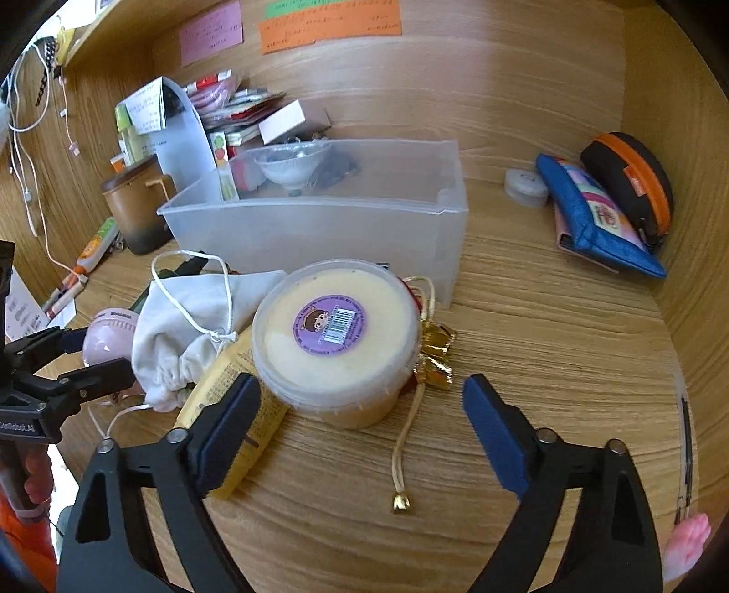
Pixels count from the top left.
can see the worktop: Yes
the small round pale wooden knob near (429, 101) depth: Not in the image
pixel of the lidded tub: (335, 338)
